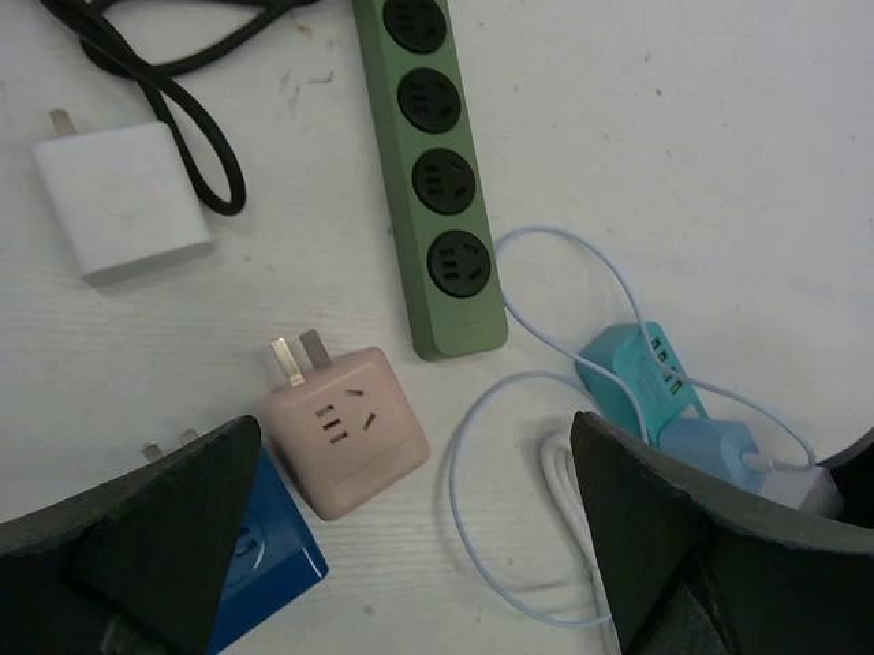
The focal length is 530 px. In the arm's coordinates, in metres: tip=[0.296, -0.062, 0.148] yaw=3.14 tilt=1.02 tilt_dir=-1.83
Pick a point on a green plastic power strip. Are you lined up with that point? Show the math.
Green plastic power strip: pixel (407, 47)
Where the gripper would land if lowered vertically: (351, 413)
Offset right in the image ≈ 0.031 m
Offset up in the image ≈ 0.191 m
Image right, in the arm's axes = (cos(yaw), sin(yaw)) = (cos(3.14), sin(3.14)) = (-1.000, 0.002)
Image up, in the arm's axes = (-sin(yaw), cos(yaw)) = (-0.002, -1.000)
Move = offset right * image right + offset up * image up = 0.031 * (-1.000, 0.002) + 0.191 * (-0.002, -1.000) = (-0.031, -0.191) m
Goal = tip + move = (0.296, -0.062) + (-0.031, -0.191) = (0.265, -0.253) m
Length of the move = sqrt((-0.031)^2 + (-0.191)^2) = 0.193 m
Lined up (within 0.02 m)? 0.193 >= 0.02, so no
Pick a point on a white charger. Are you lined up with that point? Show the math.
White charger: pixel (123, 197)
Where the gripper would land if lowered vertically: (351, 413)
Offset right in the image ≈ -0.092 m
Offset up in the image ≈ 0.090 m
Image right, in the arm's axes = (cos(yaw), sin(yaw)) = (cos(3.14), sin(3.14)) = (-1.000, 0.002)
Image up, in the arm's axes = (-sin(yaw), cos(yaw)) = (-0.002, -1.000)
Move = offset right * image right + offset up * image up = -0.092 * (-1.000, 0.002) + 0.090 * (-0.002, -1.000) = (0.092, -0.090) m
Goal = tip + move = (0.296, -0.062) + (0.092, -0.090) = (0.388, -0.152) m
Length of the move = sqrt(0.092^2 + (-0.090)^2) = 0.129 m
Lined up (within 0.02 m)? 0.129 >= 0.02, so no
